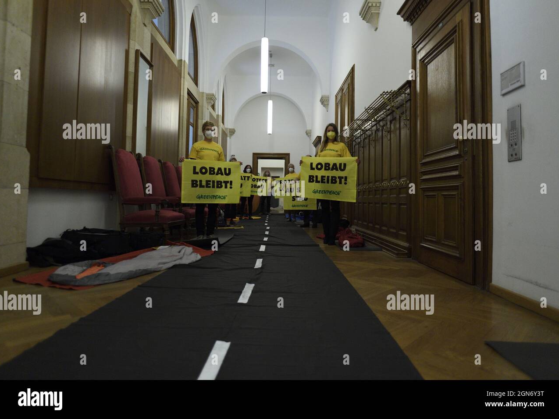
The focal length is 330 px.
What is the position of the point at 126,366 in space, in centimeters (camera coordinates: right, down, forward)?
(-54, 56, 116)

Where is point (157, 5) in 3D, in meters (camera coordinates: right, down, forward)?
(-2.04, -3.41, 5.48)

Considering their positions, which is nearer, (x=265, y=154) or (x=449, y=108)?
(x=449, y=108)

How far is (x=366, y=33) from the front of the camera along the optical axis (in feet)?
19.7

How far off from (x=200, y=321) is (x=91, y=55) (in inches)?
146

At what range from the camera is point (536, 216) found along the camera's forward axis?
1.94 meters

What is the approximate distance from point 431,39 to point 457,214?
1858 millimetres

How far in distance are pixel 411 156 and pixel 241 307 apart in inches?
116

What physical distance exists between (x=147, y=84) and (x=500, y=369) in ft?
20.6

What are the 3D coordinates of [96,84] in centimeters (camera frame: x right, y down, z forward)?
(-223, -152, 398)

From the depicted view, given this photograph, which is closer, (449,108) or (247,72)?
(449,108)

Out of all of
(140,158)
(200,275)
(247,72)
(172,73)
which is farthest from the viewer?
(247,72)

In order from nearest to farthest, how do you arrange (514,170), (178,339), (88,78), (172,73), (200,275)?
1. (178,339)
2. (514,170)
3. (200,275)
4. (88,78)
5. (172,73)

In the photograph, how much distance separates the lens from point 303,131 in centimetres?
1748

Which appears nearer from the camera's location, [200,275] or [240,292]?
[240,292]

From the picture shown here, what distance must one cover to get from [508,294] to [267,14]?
38.0ft

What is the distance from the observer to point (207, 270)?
2851mm

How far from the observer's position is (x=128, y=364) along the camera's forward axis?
1.17m

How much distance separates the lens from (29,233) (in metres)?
3.05

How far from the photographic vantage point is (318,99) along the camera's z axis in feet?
43.7

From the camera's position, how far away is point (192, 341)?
1388 millimetres

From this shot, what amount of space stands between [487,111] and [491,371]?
198 cm

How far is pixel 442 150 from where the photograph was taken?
121 inches
